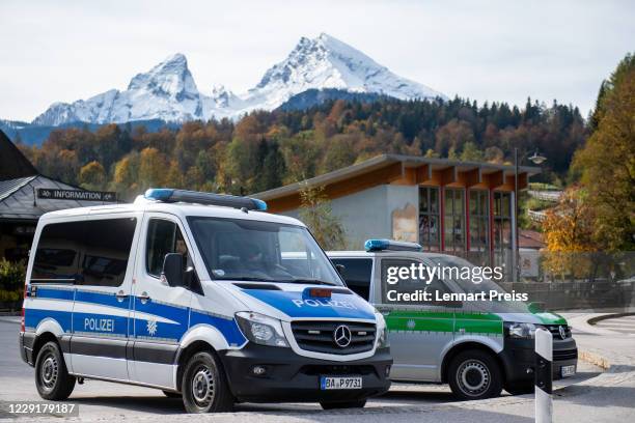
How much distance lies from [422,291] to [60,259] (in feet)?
15.8

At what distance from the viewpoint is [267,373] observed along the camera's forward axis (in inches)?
383

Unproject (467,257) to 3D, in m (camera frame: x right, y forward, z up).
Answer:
(5.73, 38.06, -1.76)

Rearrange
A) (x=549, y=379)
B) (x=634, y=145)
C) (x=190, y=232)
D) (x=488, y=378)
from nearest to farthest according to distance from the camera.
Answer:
(x=549, y=379)
(x=190, y=232)
(x=488, y=378)
(x=634, y=145)

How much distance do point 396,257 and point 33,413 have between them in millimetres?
5442

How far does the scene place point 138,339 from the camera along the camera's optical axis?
36.4 ft

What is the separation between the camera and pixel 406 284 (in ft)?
45.0

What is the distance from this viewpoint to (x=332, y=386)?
998 centimetres

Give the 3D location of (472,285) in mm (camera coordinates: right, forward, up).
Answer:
(2128, 13664, -1018)

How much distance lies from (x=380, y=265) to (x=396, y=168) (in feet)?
110

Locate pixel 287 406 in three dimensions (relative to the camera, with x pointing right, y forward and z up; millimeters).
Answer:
(-366, 12312, -2418)

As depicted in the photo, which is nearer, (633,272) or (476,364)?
(476,364)

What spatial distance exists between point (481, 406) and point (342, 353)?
1977 millimetres

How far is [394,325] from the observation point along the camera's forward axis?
1362cm

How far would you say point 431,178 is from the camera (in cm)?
4909

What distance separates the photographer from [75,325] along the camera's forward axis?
12203mm

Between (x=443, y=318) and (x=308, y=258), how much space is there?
2.70 metres

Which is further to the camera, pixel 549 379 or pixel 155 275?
pixel 155 275

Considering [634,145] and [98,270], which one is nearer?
[98,270]

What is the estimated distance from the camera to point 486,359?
13055 mm

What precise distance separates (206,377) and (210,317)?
611 mm

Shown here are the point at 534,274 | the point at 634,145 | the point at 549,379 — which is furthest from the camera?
the point at 634,145

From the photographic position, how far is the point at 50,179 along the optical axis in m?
53.4
